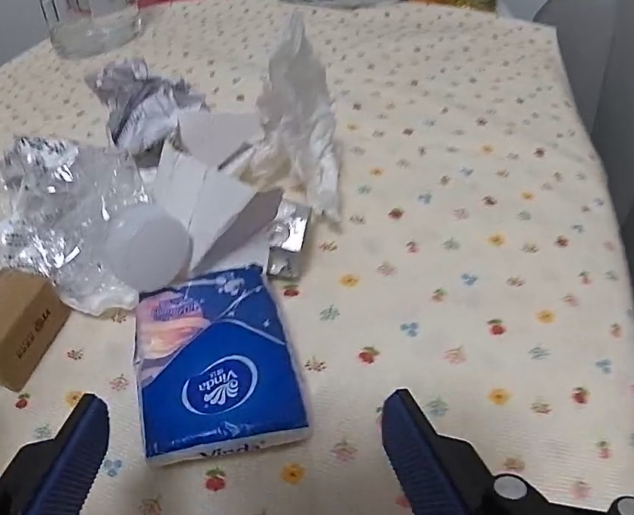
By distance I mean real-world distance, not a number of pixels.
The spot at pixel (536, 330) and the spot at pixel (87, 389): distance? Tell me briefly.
Roughly 18.7 cm in a straight line.

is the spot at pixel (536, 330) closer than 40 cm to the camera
Yep.

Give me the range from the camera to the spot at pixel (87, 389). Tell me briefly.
Roughly 16.1 cm.

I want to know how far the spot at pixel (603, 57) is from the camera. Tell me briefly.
The camera is 50.3 cm from the spot at pixel (603, 57).

